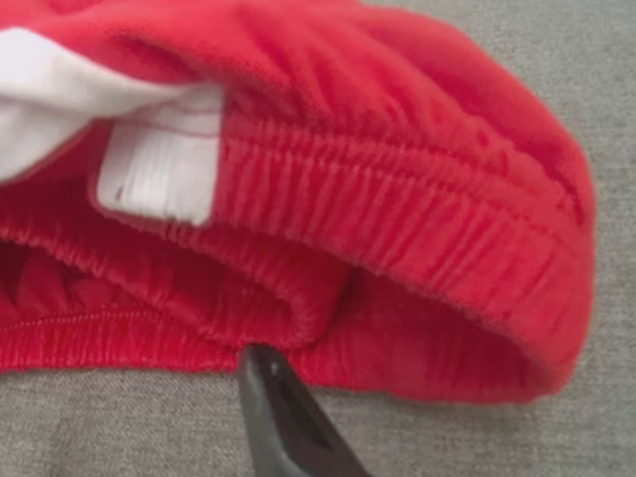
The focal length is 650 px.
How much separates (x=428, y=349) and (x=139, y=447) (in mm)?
57

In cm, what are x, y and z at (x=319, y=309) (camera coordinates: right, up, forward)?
(0.0, -1.3, 12.1)

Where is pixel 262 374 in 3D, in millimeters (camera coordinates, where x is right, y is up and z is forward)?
(-8, -21, 99)

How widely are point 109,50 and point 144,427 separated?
7.2 centimetres

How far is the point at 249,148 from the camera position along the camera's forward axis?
9.6 cm

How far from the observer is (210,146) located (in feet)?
0.32

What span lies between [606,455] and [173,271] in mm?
81

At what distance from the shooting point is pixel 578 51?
215 millimetres

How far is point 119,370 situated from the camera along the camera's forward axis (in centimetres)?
13.4

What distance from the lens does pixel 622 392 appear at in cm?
12.7

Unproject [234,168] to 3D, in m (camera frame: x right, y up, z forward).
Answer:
(-0.012, 0.010, 0.096)

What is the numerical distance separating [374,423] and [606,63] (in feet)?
0.44

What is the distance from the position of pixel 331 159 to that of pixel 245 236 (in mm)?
22

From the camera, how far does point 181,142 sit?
9.7cm

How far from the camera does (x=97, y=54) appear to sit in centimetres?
9.2

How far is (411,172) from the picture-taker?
93mm

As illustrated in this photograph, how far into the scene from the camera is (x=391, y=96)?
0.315ft
